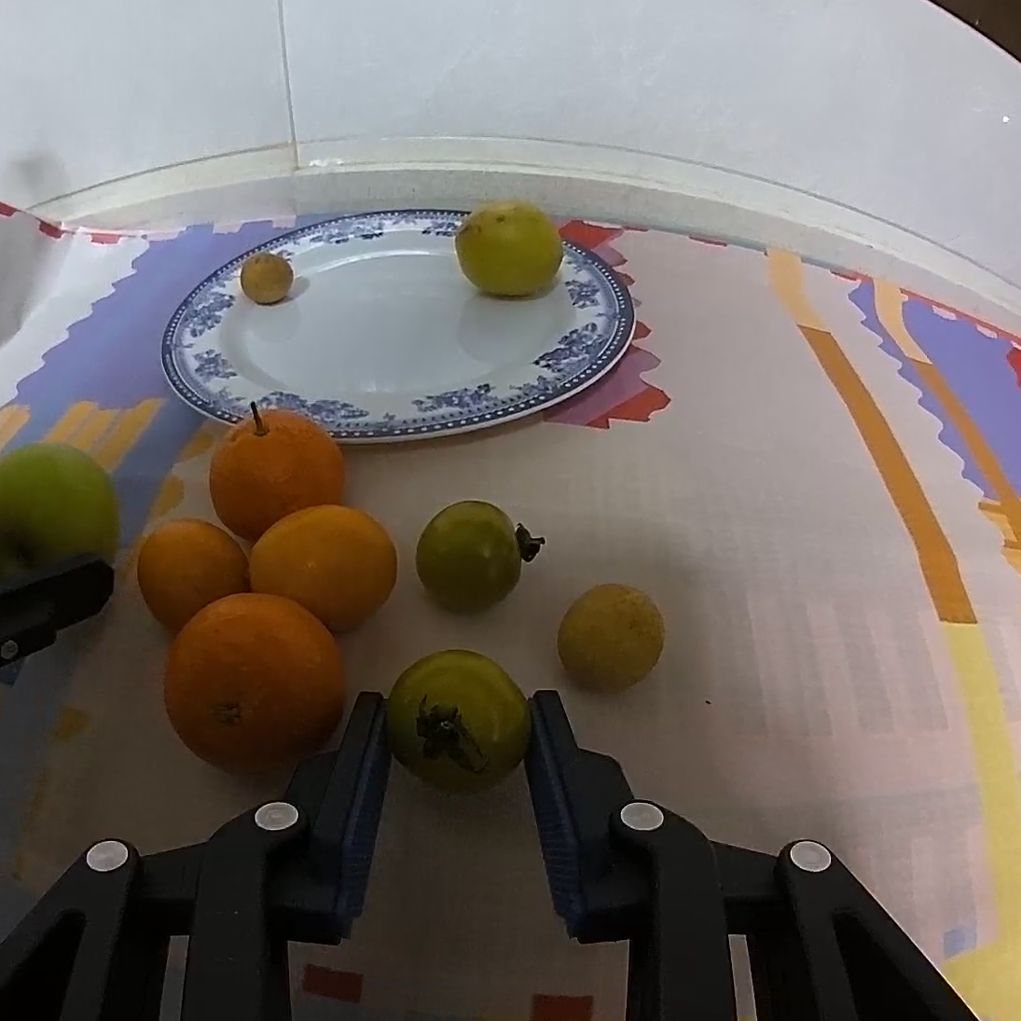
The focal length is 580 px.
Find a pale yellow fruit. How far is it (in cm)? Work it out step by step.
Position in the image: (610, 637)
Endpoints: (610, 584), (610, 693)
Size in the image = 693 − 584 = 109 px
True size ≈ 2.6 cm
Distance = focal length × true size / size in the image = 580 × 2.6 / 109 = 13.8 cm
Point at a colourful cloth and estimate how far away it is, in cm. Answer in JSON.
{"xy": [867, 612], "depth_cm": 15.3}
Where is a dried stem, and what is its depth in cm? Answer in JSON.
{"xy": [458, 721], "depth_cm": 10.0}
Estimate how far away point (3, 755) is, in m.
0.123
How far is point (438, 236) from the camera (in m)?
0.299
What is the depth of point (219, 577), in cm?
13.5
